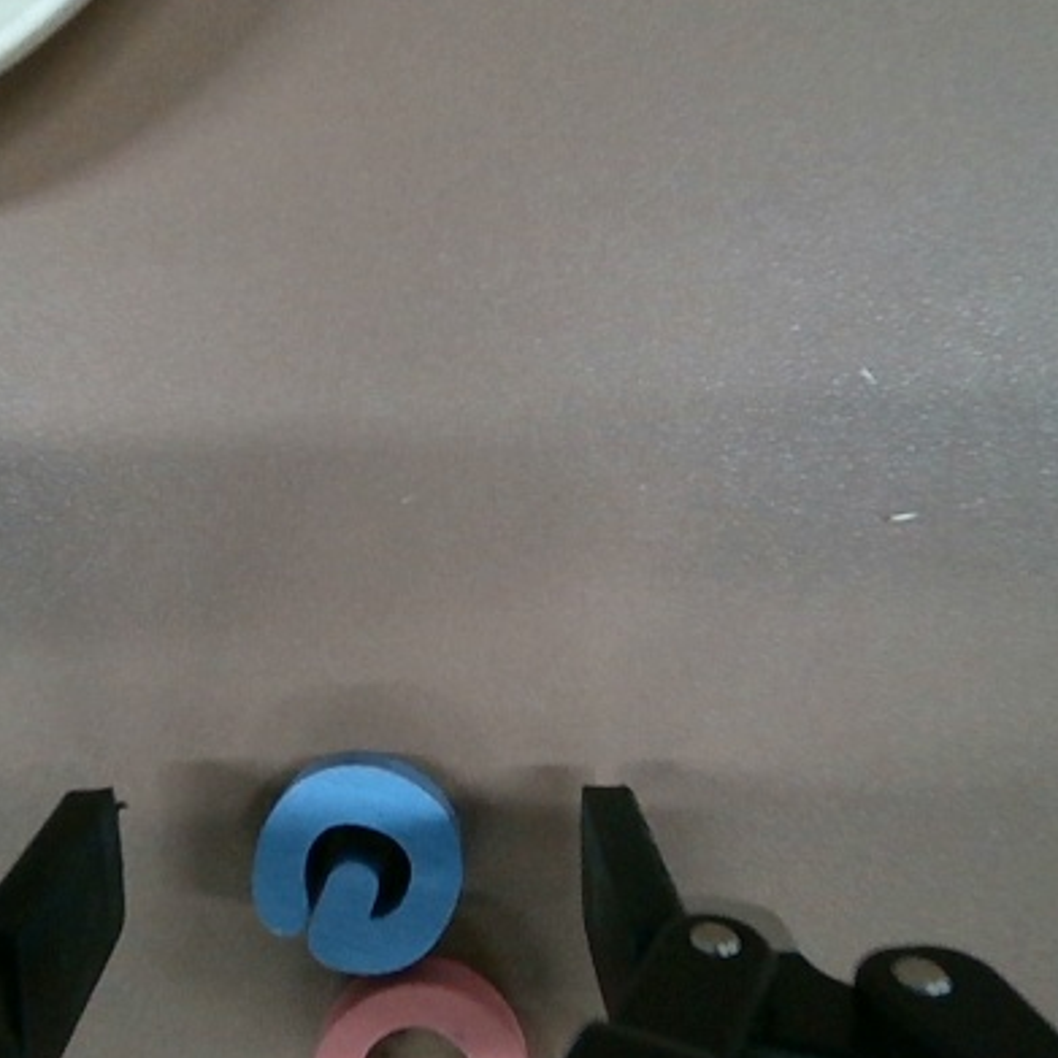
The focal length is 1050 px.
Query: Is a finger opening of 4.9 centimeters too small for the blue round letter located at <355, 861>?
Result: No
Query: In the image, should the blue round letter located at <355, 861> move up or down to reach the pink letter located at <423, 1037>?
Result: Down
